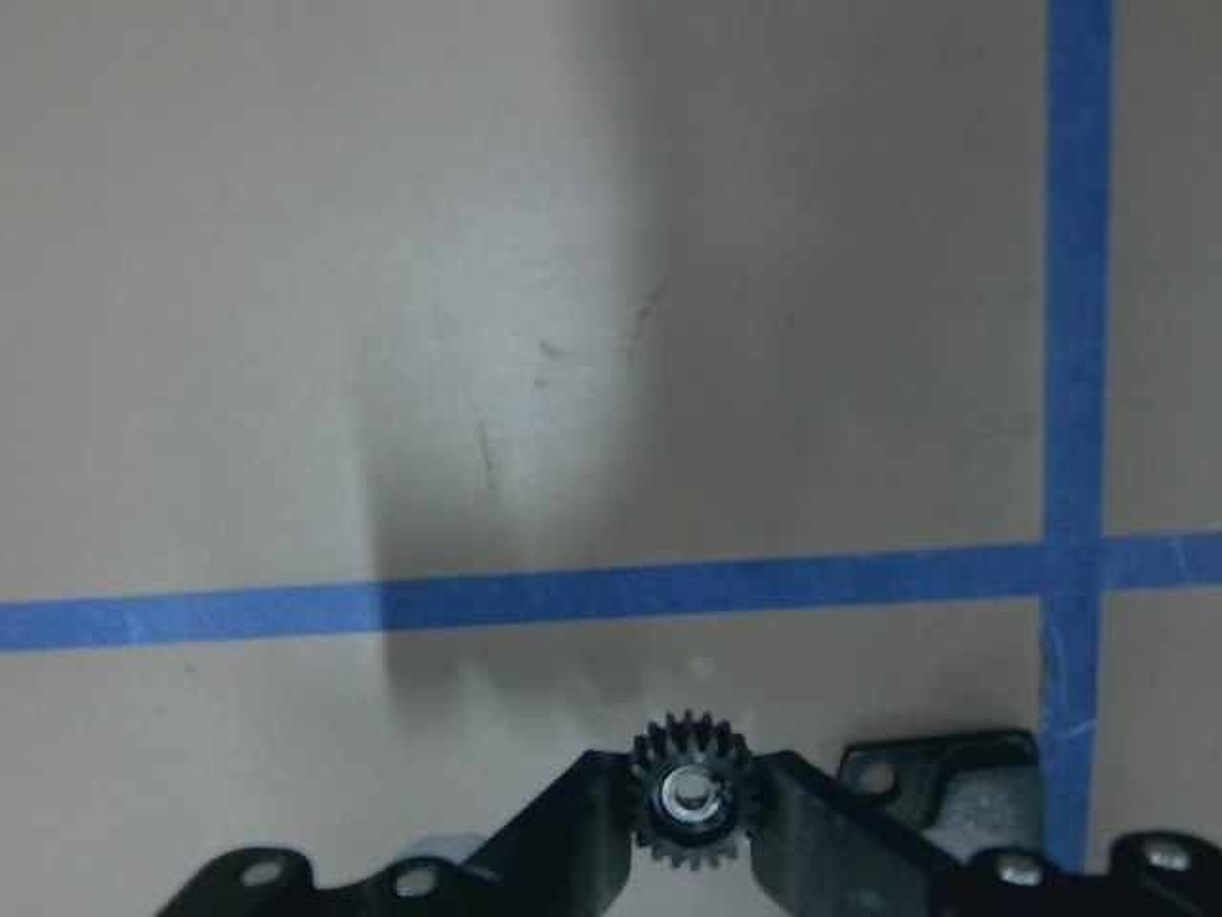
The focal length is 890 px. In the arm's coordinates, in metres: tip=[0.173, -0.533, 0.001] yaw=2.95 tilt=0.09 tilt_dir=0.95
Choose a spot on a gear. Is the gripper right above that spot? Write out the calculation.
Gear: at (694, 772)
Where the gripper would land: (683, 754)
Offset right in the image ≈ 0.000 m
Offset up in the image ≈ 0.013 m, ignoring height (the point only appears below the landing spot because of the viewpoint)
Image right, in the arm's axes = (cos(yaw), sin(yaw)) = (cos(2.95), sin(2.95)) = (-0.982, 0.190)
Image up, in the arm's axes = (-sin(yaw), cos(yaw)) = (-0.190, -0.982)
Move = offset right × image right + offset up × image up = 0.000 × (-0.982, 0.190) + 0.013 × (-0.190, -0.982) = (-0.002, -0.013) m
New position = tip + move = (0.173, -0.533) + (-0.002, -0.013) = (0.171, -0.546) m
Length of the move = √((-0.002)² + (-0.013)²) = 0.013 m
Lined up (within 0.02 m)? 0.013 < 0.02, so yes
